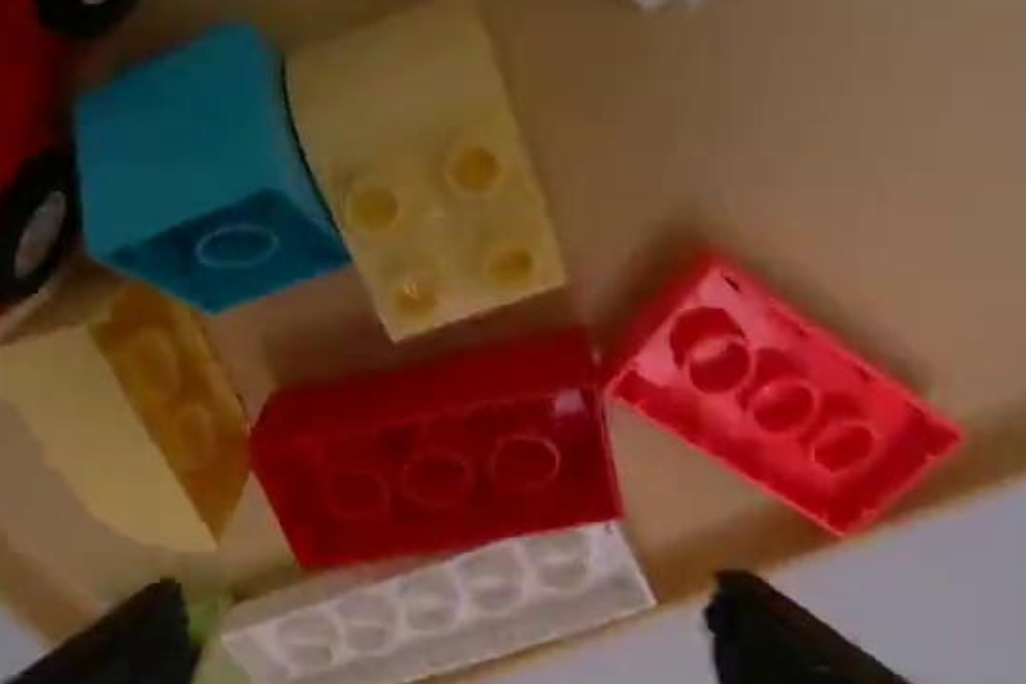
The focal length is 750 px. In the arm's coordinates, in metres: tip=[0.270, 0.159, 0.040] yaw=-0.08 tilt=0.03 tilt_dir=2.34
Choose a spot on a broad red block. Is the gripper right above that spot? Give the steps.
Broad red block: at (478, 444)
Spot straight below the gripper: (458, 438)
Error right in the image ≈ 0.003 m
Error up in the image ≈ -0.002 m
Image right, in the arm's axes = (cos(yaw), sin(yaw)) = (cos(-0.08), sin(-0.08)) = (0.997, -0.080)
Image up, in the arm's axes = (-sin(yaw), cos(yaw)) = (0.080, 0.997)
Move = error right * image right + error up * image up = 0.003 * (0.997, -0.080) + (-0.002) * (0.080, 0.997) = (0.003, -0.002) m
New position = tip + move = (0.270, 0.159) + (0.003, -0.002) = (0.273, 0.157) m
Length of the move = sqrt(0.003^2 + (-0.002)^2) = 0.004 m
Lined up (within 0.02 m)? 0.004 < 0.02, so yes
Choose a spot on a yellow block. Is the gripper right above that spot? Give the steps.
Yellow block: at (111, 372)
Spot straight below the gripper: (458, 438)
Error right in the image ≈ -0.056 m
Error up in the image ≈ 0.019 m
Image right, in the arm's axes = (cos(yaw), sin(yaw)) = (cos(-0.08), sin(-0.08)) = (0.997, -0.080)
Image up, in the arm's axes = (-sin(yaw), cos(yaw)) = (0.080, 0.997)
Move = error right * image right + error up * image up = -0.056 * (0.997, -0.080) + 0.019 * (0.080, 0.997) = (-0.054, 0.023) m
New position = tip + move = (0.270, 0.159) + (-0.054, 0.023) = (0.216, 0.182) m
Length of the move = sqrt((-0.054)^2 + 0.023^2) = 0.059 m
Lined up (within 0.02 m)? 0.059 >= 0.02, so no
